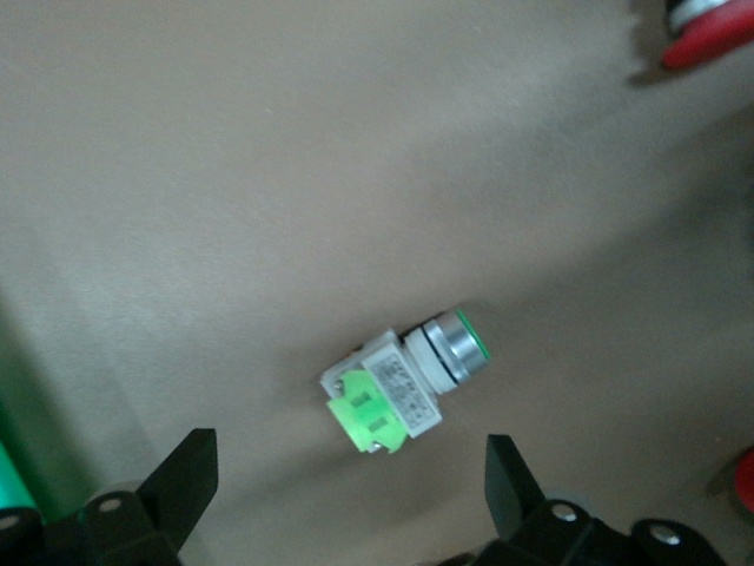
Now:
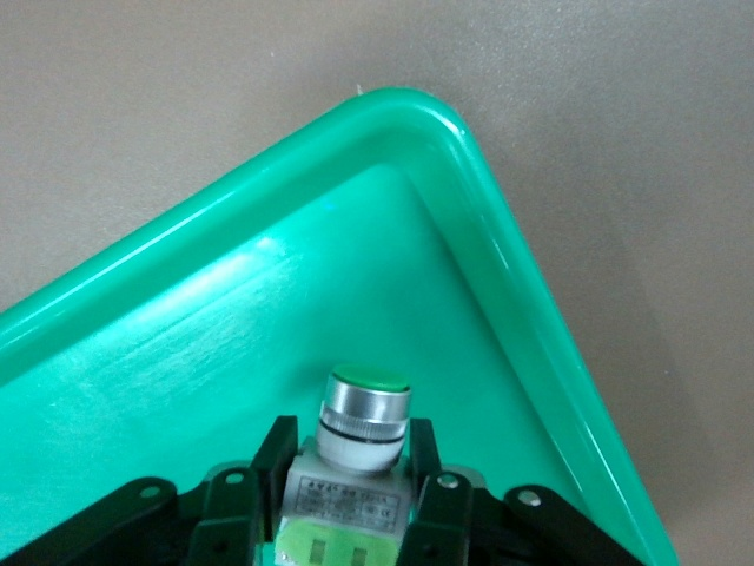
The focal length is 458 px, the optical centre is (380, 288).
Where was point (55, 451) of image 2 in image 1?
out of view
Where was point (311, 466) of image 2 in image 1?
moved
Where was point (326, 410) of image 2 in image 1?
moved
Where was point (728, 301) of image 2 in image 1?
[235, 464]
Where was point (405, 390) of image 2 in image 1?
moved
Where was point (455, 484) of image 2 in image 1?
on the gripper
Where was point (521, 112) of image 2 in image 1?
[22, 273]
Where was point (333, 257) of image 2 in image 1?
out of view
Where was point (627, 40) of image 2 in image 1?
[113, 224]
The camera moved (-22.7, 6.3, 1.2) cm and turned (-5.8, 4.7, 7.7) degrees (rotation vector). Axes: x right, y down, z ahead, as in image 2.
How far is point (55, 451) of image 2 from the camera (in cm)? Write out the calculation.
In image 1: out of view, so can't triangulate
Depth by eye ≈ 18.5 cm
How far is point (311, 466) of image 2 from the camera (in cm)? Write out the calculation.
In image 1: it moved, so can't triangulate
Depth by eye ≈ 13.3 cm
